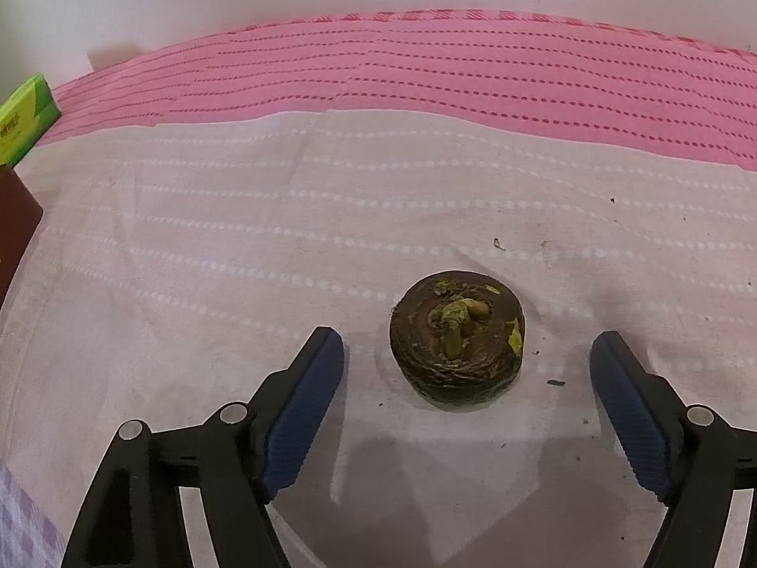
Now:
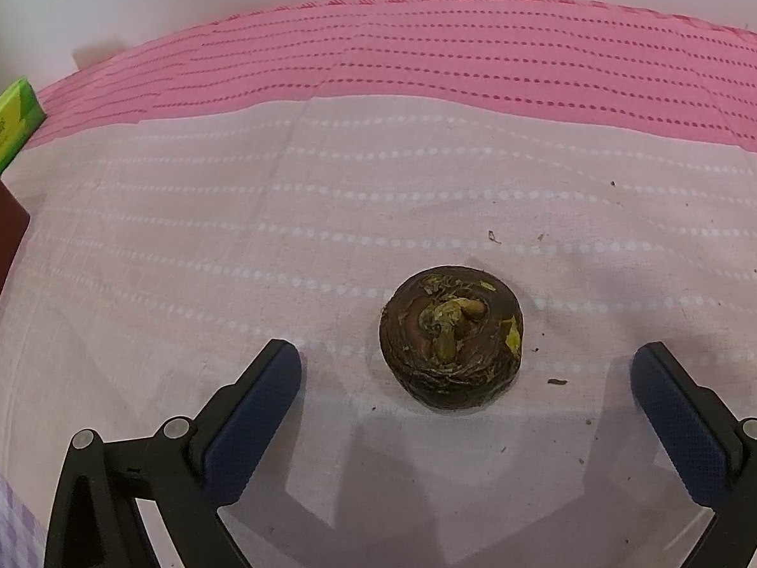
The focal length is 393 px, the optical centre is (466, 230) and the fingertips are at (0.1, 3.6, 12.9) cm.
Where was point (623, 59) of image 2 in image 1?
[627, 80]
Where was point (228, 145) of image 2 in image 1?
[245, 151]
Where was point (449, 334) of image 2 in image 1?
[456, 332]
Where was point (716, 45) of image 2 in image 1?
[719, 67]
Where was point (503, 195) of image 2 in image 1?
[508, 205]
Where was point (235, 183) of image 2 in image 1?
[252, 187]
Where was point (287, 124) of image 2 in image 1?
[303, 133]
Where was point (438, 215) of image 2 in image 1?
[446, 223]
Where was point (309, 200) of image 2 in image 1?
[323, 207]
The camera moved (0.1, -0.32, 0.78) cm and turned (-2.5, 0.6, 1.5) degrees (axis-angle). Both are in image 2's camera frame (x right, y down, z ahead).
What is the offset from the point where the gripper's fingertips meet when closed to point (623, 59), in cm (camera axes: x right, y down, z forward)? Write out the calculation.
In image 1: (627, 80)
Lens distortion: too large to triangulate
Estimated depth ≈ 20.9 cm
Right of the camera ≈ 9.5 cm
Down from the camera ≈ -10.4 cm
From the fingertips = (right, down, depth) - fingertips = (9.5, -10.4, 20.9) - (0.1, 3.6, 12.9) = (9.4, -14.0, 8.0) cm
If I closed now, would that point be between the fingertips? no
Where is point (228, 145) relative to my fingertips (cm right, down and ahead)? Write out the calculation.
In image 1: (245, 151)
Lens distortion: too large to triangulate
Estimated depth ≈ 16.6 cm
Right of the camera ≈ -11.9 cm
Down from the camera ≈ -4.2 cm
From the fingertips = (right, down, depth) - fingertips = (-11.9, -4.2, 16.6) - (0.1, 3.6, 12.9) = (-12.0, -7.8, 3.7) cm
If I closed now, would that point be between the fingertips? no
